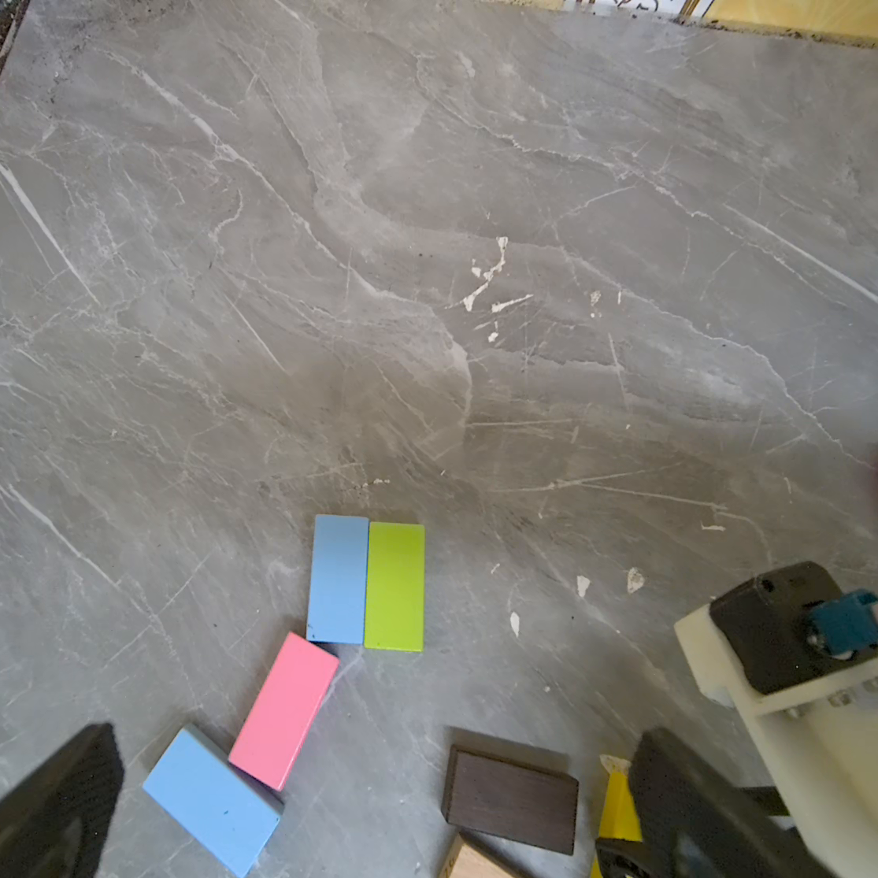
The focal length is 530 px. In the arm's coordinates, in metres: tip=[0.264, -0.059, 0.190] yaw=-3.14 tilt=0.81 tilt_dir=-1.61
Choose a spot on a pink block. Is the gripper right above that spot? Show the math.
Pink block: at (284, 709)
Where the gripper would land: (347, 692)
Error right in the picture ~ -0.030 m
Error up in the picture ~ -0.006 m
Picture right, in the arm's axes = (cos(yaw), sin(yaw)) = (cos(-3.14), sin(-3.14)) = (-1.000, -0.002)
Picture up, in the arm's axes = (-sin(yaw), cos(yaw)) = (0.002, -1.000)
Move = error right * picture right + error up * picture up = -0.030 * (-1.000, -0.002) + (-0.006) * (0.002, -1.000) = (0.030, 0.006) m
New position = tip + move = (0.264, -0.059) + (0.030, 0.006) = (0.294, -0.053) m
Length of the move = sqrt(0.030**2 + 0.006**2) = 0.031 m
Lined up (within 0.02 m)? 0.031 >= 0.02, so no
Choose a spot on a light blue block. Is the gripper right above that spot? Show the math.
Light blue block: at (213, 802)
Where the gripper would land: (347, 692)
Error right in the picture ~ -0.061 m
Error up in the picture ~ -0.043 m
Picture right, in the arm's axes = (cos(yaw), sin(yaw)) = (cos(-3.14), sin(-3.14)) = (-1.000, -0.002)
Picture up, in the arm's axes = (-sin(yaw), cos(yaw)) = (0.002, -1.000)
Move = error right * picture right + error up * picture up = -0.061 * (-1.000, -0.002) + (-0.043) * (0.002, -1.000) = (0.061, 0.043) m
New position = tip + move = (0.264, -0.059) + (0.061, 0.043) = (0.325, -0.016) m
Length of the move = sqrt(0.061**2 + 0.043**2) = 0.075 m
Lined up (within 0.02 m)? 0.075 >= 0.02, so no
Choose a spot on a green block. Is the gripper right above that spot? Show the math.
Green block: at (395, 586)
Where the gripper would land: (347, 692)
Error right in the picture ~ 0.024 m
Error up in the picture ~ 0.048 m
Picture right, in the arm's axes = (cos(yaw), sin(yaw)) = (cos(-3.14), sin(-3.14)) = (-1.000, -0.002)
Picture up, in the arm's axes = (-sin(yaw), cos(yaw)) = (0.002, -1.000)
Move = error right * picture right + error up * picture up = 0.024 * (-1.000, -0.002) + 0.048 * (0.002, -1.000) = (-0.024, -0.048) m
New position = tip + move = (0.264, -0.059) + (-0.024, -0.048) = (0.240, -0.107) m
Length of the move = sqrt((-0.024)**2 + (-0.048)**2) = 0.054 m
Lined up (within 0.02 m)? 0.054 >= 0.02, so no
